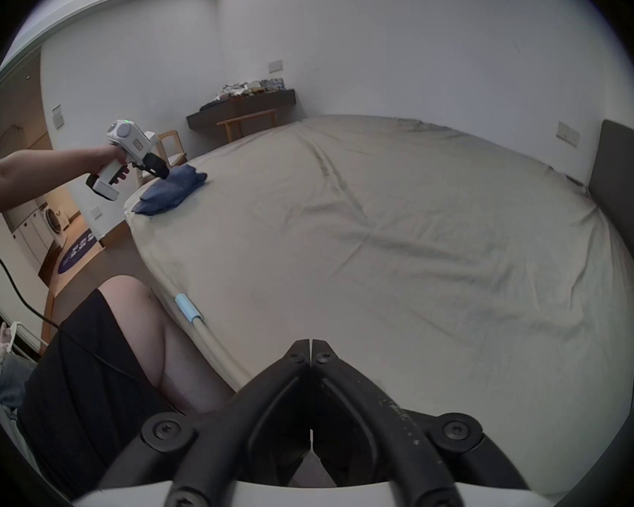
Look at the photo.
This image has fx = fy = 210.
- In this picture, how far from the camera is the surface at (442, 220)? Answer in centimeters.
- I'd estimate 31.7cm.
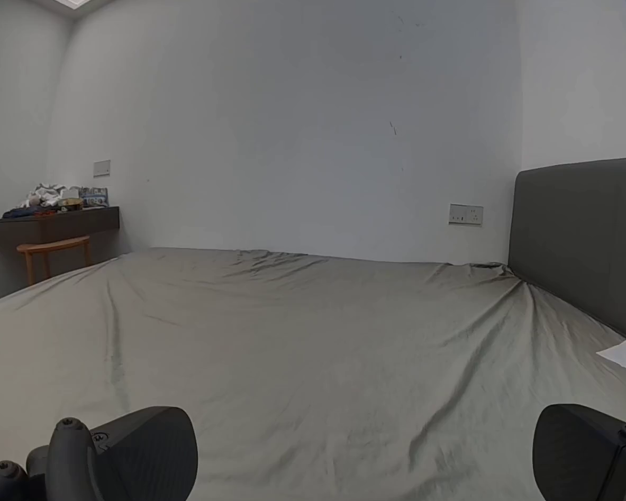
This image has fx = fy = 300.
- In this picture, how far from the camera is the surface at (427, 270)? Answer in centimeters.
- I'd estimate 123.0cm.
